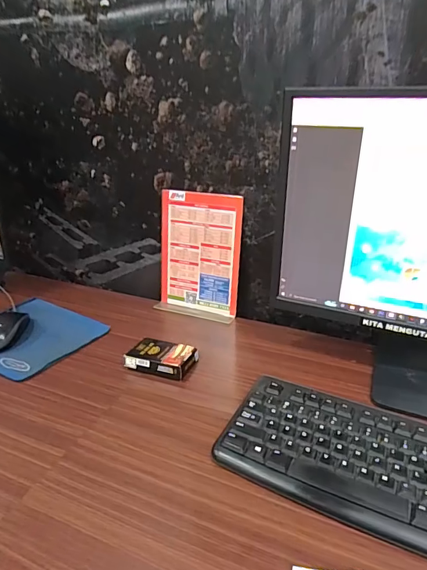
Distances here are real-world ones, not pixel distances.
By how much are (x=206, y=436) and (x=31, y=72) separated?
0.704 meters

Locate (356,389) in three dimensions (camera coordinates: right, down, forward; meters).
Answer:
(0.192, 0.140, 0.557)

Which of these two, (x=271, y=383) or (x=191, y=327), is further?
(x=191, y=327)

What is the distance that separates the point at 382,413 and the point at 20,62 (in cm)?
83.1

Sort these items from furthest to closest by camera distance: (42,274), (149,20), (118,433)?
(42,274), (149,20), (118,433)

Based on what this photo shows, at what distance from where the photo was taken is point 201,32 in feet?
1.991

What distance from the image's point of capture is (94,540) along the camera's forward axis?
369 millimetres

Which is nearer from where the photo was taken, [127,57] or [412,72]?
[412,72]

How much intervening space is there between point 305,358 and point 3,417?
417 mm

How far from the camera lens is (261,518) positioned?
387 millimetres

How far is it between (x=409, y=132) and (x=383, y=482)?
0.366 m

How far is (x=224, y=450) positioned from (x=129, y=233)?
0.483m

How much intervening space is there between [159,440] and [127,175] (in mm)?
481

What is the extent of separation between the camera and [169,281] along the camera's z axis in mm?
775

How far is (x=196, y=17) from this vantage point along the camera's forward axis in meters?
0.601

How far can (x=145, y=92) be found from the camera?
678mm

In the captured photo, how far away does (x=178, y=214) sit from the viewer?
2.395 ft

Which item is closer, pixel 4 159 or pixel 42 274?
pixel 4 159

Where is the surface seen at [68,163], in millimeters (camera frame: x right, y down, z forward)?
(-279, -234, 798)

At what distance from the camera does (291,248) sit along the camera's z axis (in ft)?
1.856

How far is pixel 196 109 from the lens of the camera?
25.82 inches

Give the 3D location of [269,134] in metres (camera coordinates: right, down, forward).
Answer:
(0.085, -0.226, 0.625)

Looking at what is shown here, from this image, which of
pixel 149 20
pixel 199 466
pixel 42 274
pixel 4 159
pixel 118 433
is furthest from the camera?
pixel 42 274
